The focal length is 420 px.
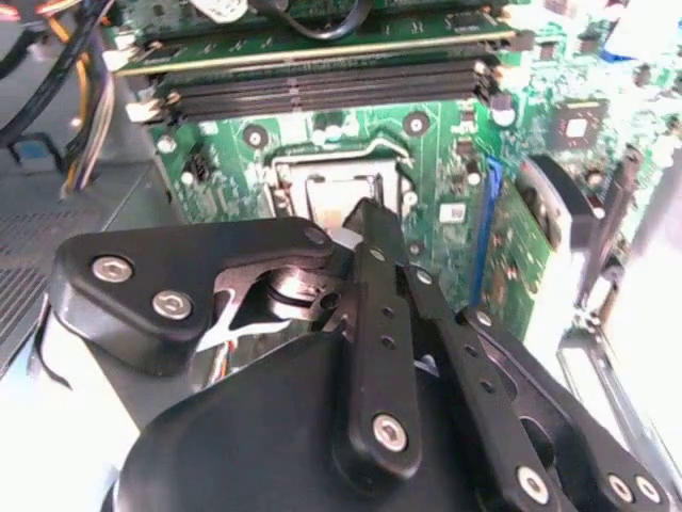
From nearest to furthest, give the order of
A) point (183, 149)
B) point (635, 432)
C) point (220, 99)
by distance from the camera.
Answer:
point (220, 99)
point (183, 149)
point (635, 432)

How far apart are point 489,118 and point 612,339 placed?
7.21 inches

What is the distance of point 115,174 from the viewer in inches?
8.49

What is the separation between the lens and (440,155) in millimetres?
205

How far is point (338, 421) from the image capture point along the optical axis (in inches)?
2.63

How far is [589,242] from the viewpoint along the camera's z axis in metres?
0.149

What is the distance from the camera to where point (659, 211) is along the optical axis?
220 mm

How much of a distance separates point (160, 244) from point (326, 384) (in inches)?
1.68

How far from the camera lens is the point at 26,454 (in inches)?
5.22

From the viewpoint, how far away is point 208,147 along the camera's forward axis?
0.677ft

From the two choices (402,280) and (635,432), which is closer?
(402,280)

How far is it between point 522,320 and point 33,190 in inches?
9.70

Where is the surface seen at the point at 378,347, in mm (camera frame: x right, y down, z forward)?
(7, 18, 80)

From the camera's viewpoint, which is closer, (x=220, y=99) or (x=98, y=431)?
(x=98, y=431)

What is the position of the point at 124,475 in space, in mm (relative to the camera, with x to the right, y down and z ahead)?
(-27, 27, 52)

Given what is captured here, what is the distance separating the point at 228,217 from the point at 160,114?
6.9cm

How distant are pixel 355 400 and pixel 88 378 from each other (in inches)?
1.74

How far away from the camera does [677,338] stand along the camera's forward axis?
0.723 ft

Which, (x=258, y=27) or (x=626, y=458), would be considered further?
(x=258, y=27)

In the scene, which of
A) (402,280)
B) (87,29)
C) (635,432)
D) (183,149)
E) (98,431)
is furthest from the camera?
(635,432)

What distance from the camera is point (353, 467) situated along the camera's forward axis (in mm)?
60

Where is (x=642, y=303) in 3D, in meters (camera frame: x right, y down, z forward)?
(0.177, 0.029, 0.245)

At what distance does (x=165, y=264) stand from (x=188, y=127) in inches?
5.51
